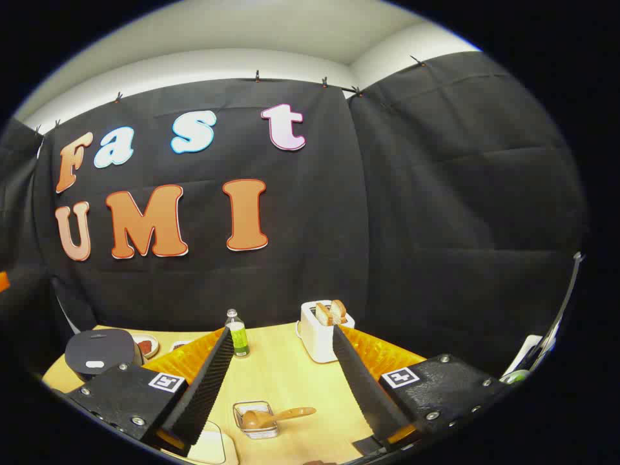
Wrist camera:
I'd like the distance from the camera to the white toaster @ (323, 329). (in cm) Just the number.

50.1

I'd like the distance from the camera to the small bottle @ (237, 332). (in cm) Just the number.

52.9

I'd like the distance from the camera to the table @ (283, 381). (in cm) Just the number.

43.7

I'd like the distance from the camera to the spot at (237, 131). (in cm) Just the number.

75.2

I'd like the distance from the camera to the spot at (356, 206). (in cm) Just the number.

96.2

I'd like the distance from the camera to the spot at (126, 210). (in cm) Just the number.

57.9

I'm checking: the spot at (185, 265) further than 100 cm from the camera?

Nope

